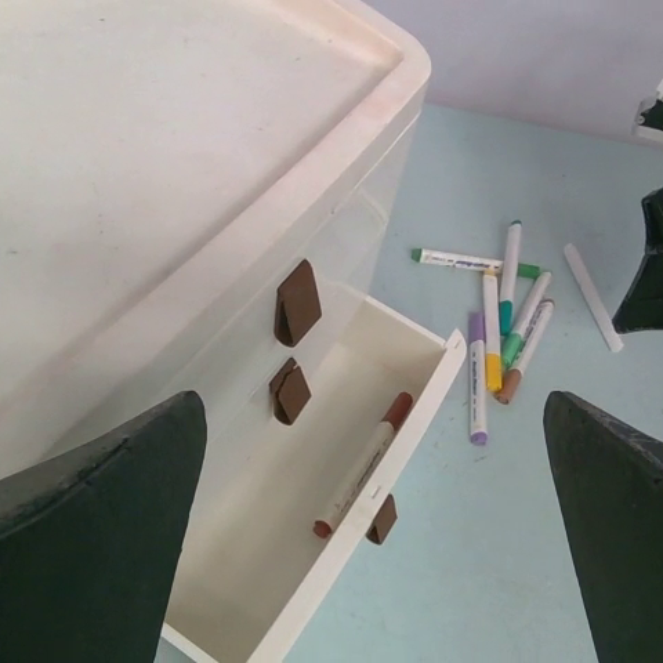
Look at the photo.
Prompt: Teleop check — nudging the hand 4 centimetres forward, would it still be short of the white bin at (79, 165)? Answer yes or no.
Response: yes

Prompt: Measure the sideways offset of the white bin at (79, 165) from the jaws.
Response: left by 10.8 centimetres

